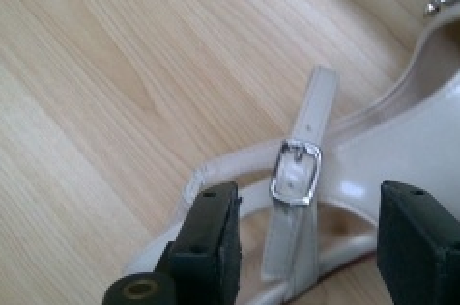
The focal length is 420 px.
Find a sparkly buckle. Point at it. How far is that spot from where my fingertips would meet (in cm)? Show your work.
Where the fingertips would meet: at (308, 209), depth ≈ 11.2 cm
Sparkly buckle: at (294, 178), depth ≈ 13.0 cm
Forward = object depth − fingertip depth = 13.0 − 11.2 = 1.8 cm
Right of the fingertips ≈ -0.3 cm
Down from the fingertips ≈ -0.9 cm
Total distance = √(forward² + right² + down²) = √(1.8² + (-0.3)² + (-0.9)²) = 2.0 cm
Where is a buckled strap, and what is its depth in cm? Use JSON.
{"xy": [292, 248], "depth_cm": 12.9}
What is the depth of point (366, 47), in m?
0.20
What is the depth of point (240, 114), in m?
0.20
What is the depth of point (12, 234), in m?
0.19
